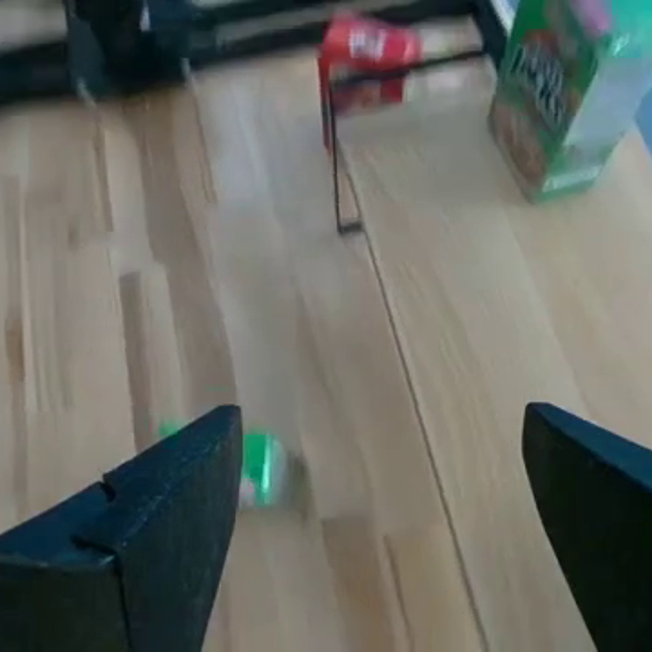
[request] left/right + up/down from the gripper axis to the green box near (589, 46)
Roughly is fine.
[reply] The gripper should go 107 millimeters right and 83 millimeters up.
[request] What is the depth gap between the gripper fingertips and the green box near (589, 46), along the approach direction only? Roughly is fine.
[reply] About 201 millimeters, forward only.
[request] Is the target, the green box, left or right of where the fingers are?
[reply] Hmm, right.
